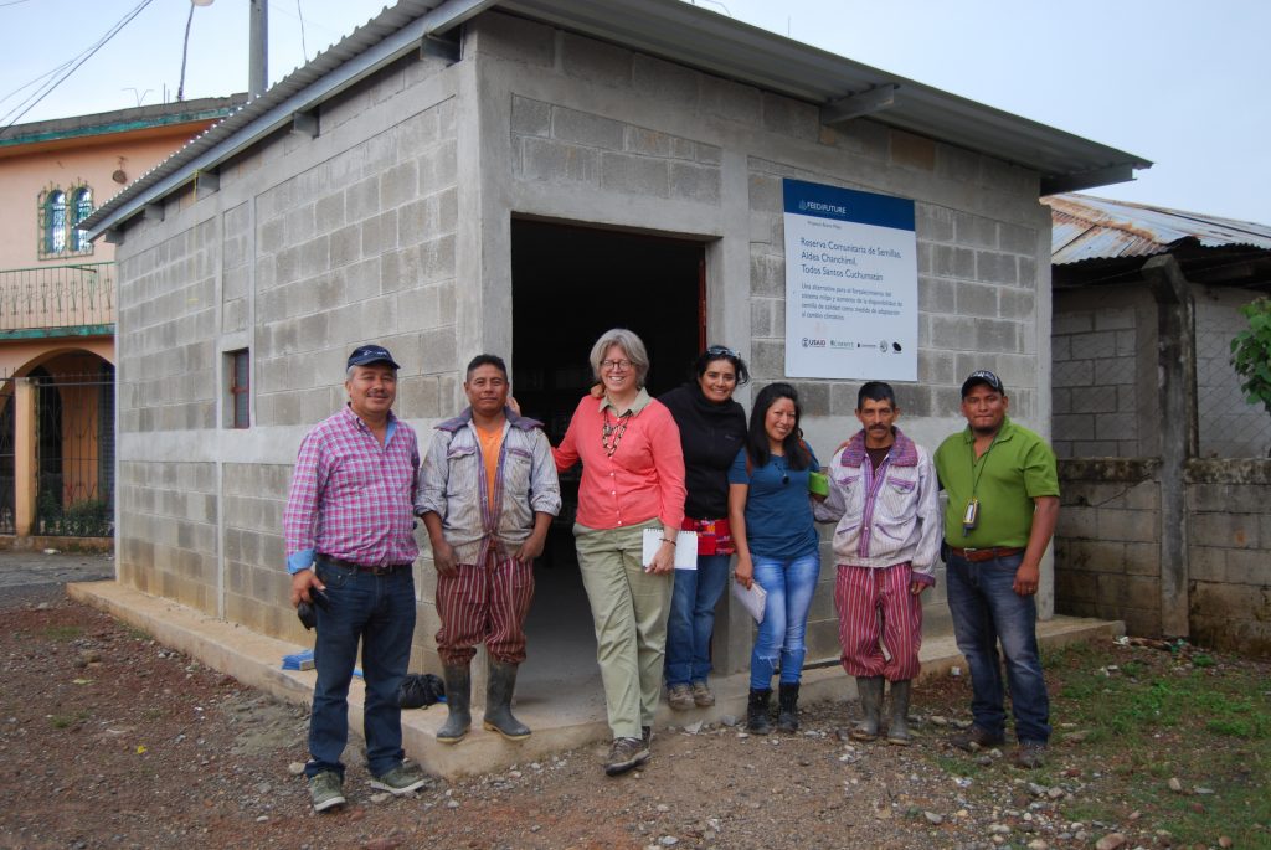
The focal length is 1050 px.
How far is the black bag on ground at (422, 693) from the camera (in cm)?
509.8
